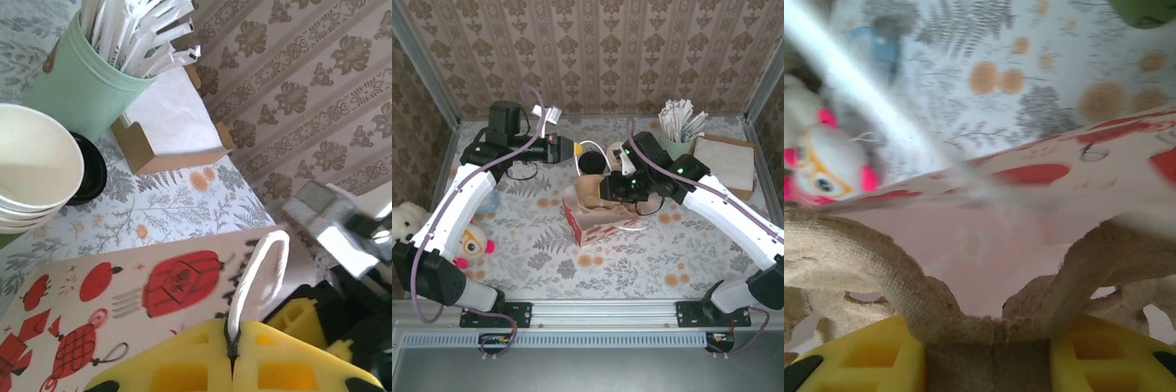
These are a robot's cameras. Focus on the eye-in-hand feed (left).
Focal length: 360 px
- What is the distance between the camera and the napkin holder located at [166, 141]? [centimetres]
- It's about 58.2 centimetres away.
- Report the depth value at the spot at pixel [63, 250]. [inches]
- Depth: 17.0 inches.
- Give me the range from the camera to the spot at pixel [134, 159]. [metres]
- Maybe 0.552 metres.
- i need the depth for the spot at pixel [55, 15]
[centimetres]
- I'd estimate 60.5 centimetres.
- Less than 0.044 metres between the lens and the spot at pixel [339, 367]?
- No
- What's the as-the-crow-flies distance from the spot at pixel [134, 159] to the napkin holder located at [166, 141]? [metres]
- About 0.062 metres, straight-line.
